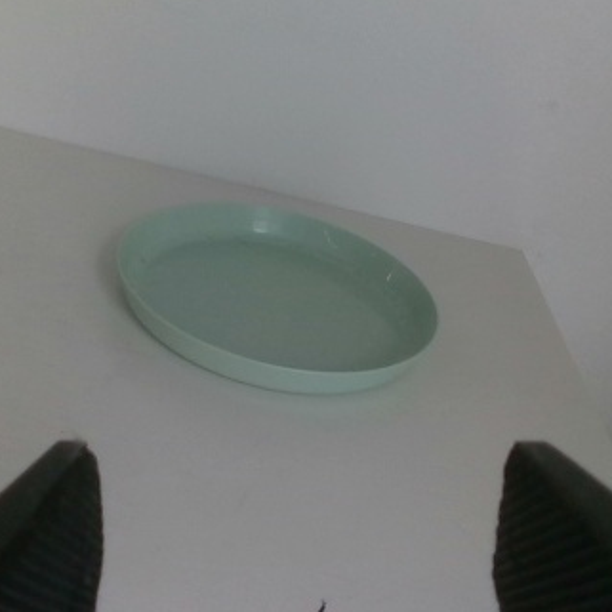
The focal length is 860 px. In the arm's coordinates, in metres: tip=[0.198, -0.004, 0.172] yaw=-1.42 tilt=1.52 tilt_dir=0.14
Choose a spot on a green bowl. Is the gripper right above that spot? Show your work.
Green bowl: at (277, 294)
Going straight down, the gripper lands: below the image
Gap right in the image ≈ 0.026 m
Gap up in the image ≈ 0.370 m
Image right, in the arm's axes = (cos(yaw), sin(yaw)) = (cos(-1.42), sin(-1.42)) = (0.150, -0.989)
Image up, in the arm's axes = (-sin(yaw), cos(yaw)) = (0.989, 0.150)
Move = gap right × image right + gap up × image up = 0.026 × (0.150, -0.989) + 0.370 × (0.989, 0.150) = (0.370, 0.030) m
New position = tip + move = (0.198, -0.004) + (0.370, 0.030) = (0.568, 0.026) m
Distance to move = √(0.370² + 0.030²) = 0.371 m
Lined up (within 0.02 m)? 0.371 ≥ 0.02, so no
